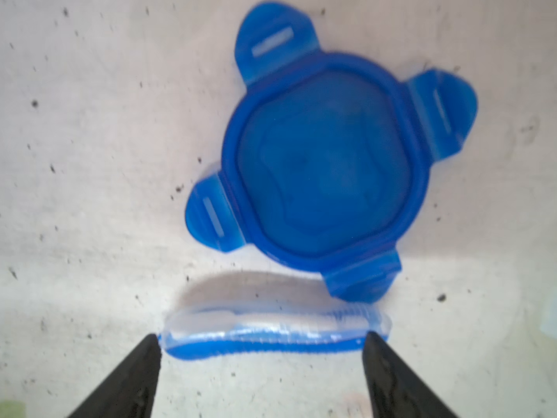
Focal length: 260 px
Question: Report the blue lid located at column 338, row 136's offset above or below the gripper's aim line in the end effector's frame. [cm] Just the number. Use signs: + is up.
Answer: 5.8

Question: depth from camera for the blue lid located at column 338, row 136
[cm] Just the number.
Answer: 11.5

Question: Is the blue lid located at column 338, row 136 located on the left relative to the gripper in this image? Reply YES or NO.
Answer: NO

